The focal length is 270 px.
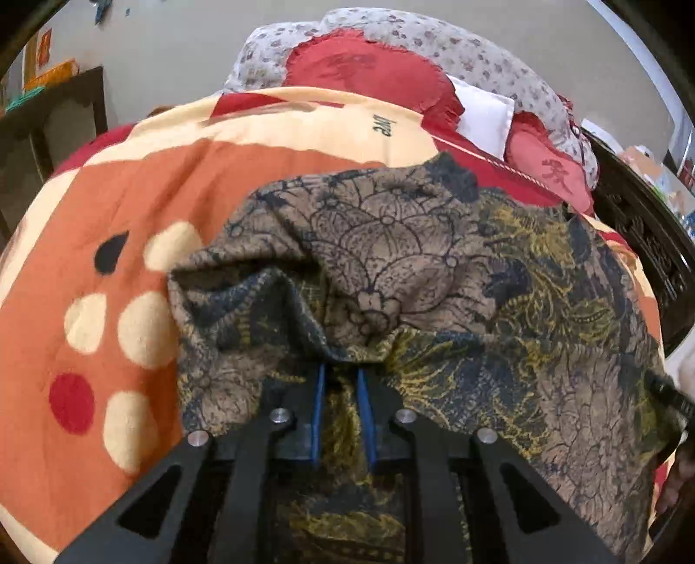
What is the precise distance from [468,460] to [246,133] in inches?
8.52

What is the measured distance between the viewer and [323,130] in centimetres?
17.0

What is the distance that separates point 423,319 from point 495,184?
0.172 metres

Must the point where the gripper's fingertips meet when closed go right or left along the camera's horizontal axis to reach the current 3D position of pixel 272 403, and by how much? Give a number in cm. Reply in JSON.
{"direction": "left", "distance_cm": 2.1}

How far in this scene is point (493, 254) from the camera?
0.124 metres

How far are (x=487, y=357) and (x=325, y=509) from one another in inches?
3.70

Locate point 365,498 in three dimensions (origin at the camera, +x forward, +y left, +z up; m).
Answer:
(0.069, -0.010, -0.067)

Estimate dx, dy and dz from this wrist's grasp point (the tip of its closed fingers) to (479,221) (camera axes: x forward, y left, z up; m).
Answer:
(0.000, -0.081, 0.077)

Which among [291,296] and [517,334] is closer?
[291,296]

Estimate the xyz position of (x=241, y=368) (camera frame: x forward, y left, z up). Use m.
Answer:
(0.084, 0.032, -0.024)

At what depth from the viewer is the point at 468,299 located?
0.378ft

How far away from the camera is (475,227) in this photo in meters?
0.129

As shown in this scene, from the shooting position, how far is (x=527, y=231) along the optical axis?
0.446 ft

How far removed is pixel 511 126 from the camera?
54.2 cm

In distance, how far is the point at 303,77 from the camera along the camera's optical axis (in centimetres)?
44.5

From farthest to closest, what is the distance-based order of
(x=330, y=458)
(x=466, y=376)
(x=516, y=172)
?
(x=516, y=172) > (x=466, y=376) > (x=330, y=458)

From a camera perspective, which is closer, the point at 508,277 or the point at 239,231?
the point at 239,231

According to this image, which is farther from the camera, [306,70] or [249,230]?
[306,70]

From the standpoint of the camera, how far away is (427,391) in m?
0.099

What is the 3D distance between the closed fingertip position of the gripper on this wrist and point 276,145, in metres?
0.141

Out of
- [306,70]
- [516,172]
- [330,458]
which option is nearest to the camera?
[330,458]

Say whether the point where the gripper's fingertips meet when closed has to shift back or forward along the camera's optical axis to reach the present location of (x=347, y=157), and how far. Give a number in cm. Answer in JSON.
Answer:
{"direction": "forward", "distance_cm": 2.4}

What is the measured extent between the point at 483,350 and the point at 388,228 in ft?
0.234

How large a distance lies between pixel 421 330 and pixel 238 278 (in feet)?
0.249

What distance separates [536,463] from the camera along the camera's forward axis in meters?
0.087

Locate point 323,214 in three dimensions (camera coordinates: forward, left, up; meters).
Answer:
(0.111, 0.005, 0.035)

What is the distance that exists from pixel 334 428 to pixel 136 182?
18.2 cm
